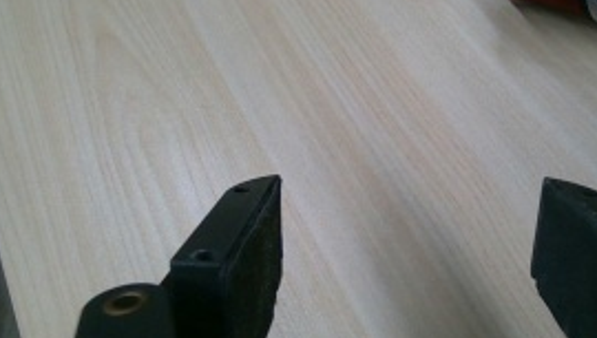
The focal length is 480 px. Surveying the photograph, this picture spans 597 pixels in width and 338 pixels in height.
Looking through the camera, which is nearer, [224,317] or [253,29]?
[224,317]

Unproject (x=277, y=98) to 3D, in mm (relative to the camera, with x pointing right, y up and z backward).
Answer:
(-7, 26, -179)

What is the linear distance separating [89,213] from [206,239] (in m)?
0.13

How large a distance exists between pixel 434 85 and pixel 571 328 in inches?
3.91

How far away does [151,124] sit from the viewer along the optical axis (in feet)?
0.63

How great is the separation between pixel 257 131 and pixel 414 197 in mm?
62

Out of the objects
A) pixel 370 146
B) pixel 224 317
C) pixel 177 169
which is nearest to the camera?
pixel 224 317

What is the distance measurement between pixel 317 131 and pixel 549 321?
0.10 meters

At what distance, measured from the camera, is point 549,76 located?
0.488 feet

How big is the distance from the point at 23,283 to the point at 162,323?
5.80 inches

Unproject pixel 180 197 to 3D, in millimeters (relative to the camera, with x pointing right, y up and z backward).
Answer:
(-41, -10, -178)

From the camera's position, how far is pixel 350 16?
0.18 m

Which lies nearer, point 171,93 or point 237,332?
point 237,332

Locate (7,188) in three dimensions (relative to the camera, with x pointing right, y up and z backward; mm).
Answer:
(-113, -8, -204)

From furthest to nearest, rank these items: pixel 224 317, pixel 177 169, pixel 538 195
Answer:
pixel 177 169, pixel 538 195, pixel 224 317

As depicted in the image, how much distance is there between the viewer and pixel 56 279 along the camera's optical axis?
183 mm

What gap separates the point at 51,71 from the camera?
21.8 cm

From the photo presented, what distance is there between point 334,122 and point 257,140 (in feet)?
0.09

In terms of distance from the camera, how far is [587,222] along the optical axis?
7.4cm

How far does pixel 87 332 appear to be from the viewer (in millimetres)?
65

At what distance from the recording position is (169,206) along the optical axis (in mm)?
178

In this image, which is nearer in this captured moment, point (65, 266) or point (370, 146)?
point (370, 146)

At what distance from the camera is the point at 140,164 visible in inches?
7.40
